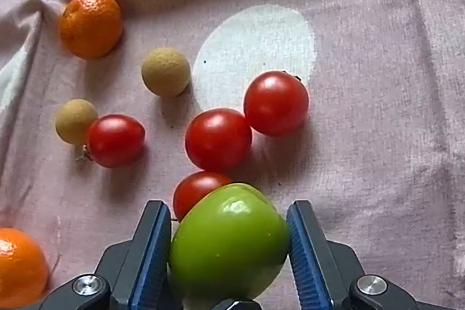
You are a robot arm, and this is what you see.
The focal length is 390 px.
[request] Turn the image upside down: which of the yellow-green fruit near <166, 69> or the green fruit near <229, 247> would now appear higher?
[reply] the green fruit
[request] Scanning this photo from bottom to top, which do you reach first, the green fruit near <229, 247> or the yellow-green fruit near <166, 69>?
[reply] the green fruit
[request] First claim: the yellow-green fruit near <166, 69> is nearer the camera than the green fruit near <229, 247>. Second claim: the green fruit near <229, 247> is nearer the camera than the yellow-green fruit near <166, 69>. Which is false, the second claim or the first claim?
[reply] the first claim
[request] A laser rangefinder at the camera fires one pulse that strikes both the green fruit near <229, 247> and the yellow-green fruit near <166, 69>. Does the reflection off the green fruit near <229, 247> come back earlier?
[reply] yes
